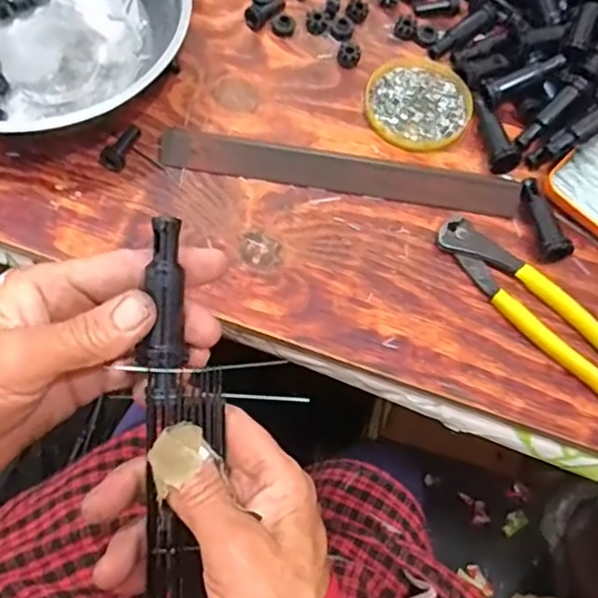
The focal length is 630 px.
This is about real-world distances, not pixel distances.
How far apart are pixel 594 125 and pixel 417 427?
2.525 feet

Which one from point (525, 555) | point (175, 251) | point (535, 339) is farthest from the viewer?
point (525, 555)

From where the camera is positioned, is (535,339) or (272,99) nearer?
(535,339)

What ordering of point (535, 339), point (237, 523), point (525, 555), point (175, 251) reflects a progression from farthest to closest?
1. point (525, 555)
2. point (535, 339)
3. point (175, 251)
4. point (237, 523)

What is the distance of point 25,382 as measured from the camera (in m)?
0.25

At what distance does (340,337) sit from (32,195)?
243mm

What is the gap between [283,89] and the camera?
511 mm

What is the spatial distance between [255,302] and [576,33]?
1.108 ft

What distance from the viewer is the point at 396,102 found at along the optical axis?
508 millimetres

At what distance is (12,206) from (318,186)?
22.1cm

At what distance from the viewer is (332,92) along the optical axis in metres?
0.51

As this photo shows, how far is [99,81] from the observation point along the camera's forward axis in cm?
49.9

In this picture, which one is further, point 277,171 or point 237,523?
point 277,171

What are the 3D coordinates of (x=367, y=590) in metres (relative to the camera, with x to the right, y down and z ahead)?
(0.057, 0.240, 0.517)

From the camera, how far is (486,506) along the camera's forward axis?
3.687 feet

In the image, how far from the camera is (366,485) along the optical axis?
1.965 ft

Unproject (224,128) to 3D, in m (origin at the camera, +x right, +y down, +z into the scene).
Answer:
(-0.058, -0.132, 0.488)

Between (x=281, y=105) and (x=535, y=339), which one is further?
(x=281, y=105)

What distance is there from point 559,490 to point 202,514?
100.8 cm

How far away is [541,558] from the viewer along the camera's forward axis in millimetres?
1098

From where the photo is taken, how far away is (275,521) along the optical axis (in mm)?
268

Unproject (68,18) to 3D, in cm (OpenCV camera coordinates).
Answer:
(-18.8, -22.9, 51.4)

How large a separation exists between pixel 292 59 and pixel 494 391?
1.029 feet
